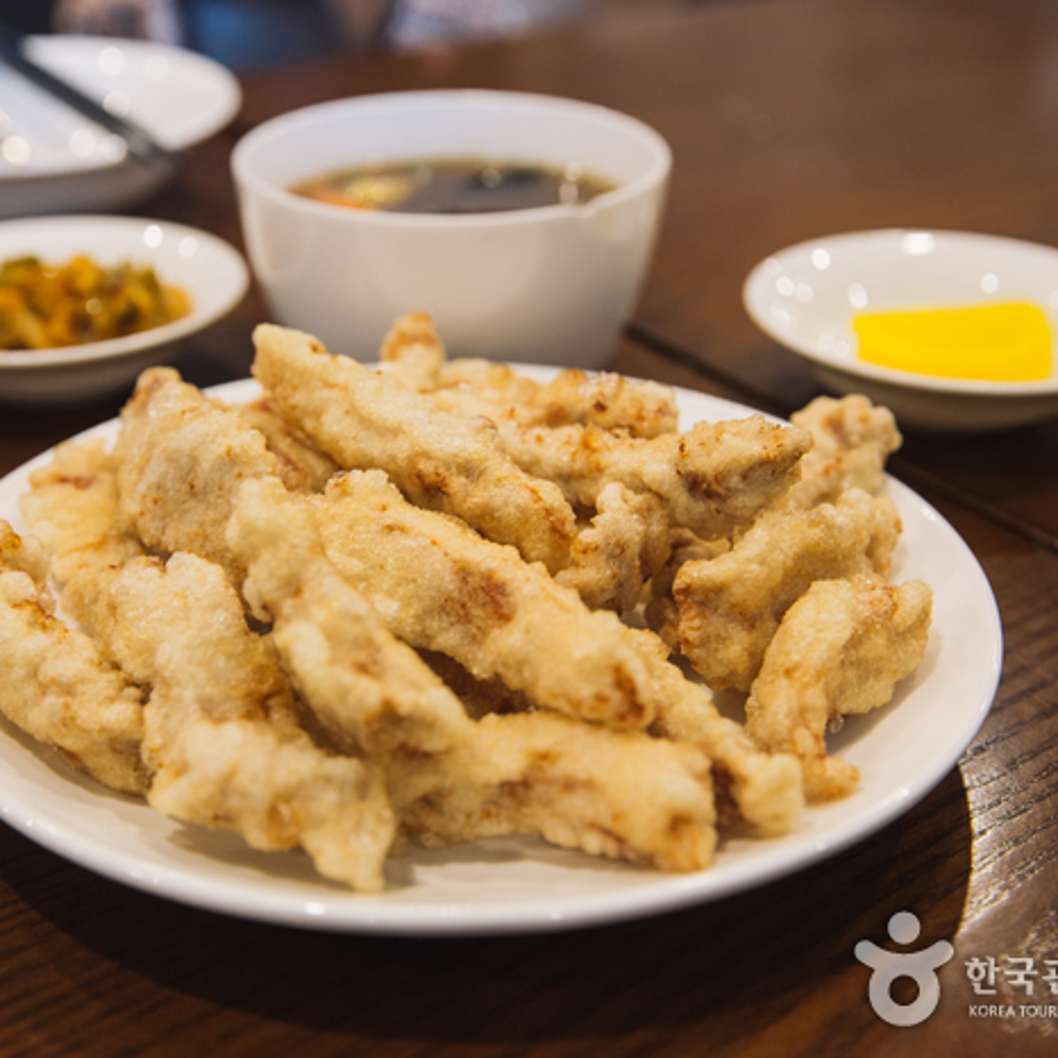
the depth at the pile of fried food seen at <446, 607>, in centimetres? about 29.7 cm
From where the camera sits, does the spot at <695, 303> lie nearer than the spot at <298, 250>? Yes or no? no
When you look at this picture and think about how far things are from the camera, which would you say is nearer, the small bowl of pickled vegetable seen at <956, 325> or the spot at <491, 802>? the spot at <491, 802>
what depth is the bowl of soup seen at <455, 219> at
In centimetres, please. about 41.0 cm
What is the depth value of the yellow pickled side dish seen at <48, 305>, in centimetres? about 45.3 cm
